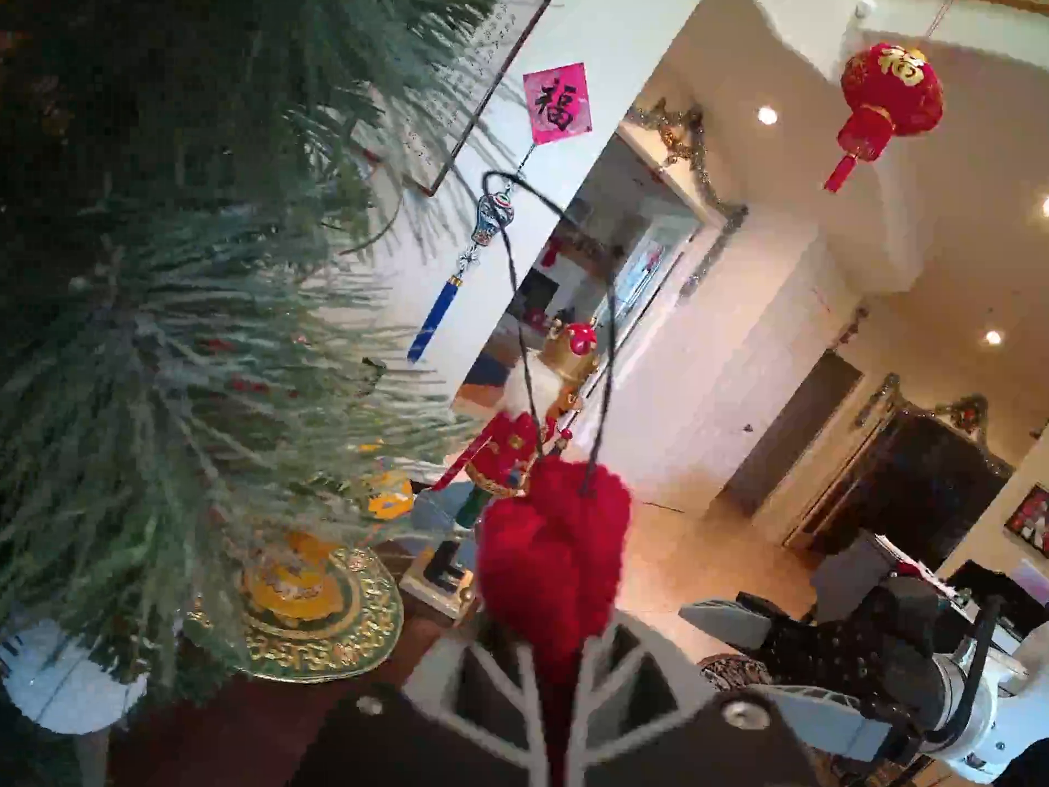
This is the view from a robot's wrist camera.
Determine the physical width of the ornament. 1.1 inches
